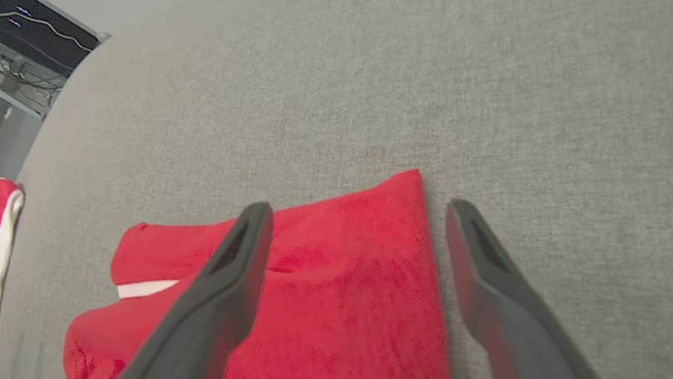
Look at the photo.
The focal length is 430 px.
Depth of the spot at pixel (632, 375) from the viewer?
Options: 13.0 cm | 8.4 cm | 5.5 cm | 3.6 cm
13.0 cm
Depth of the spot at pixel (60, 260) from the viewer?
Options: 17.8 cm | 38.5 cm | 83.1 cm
38.5 cm
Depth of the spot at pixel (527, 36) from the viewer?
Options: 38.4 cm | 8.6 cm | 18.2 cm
18.2 cm
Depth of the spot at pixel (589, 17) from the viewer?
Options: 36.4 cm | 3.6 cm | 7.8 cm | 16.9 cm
16.9 cm
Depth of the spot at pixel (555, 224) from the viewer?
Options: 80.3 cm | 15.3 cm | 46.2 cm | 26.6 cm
15.3 cm
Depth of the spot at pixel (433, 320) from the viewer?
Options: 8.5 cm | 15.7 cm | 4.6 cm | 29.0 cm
15.7 cm
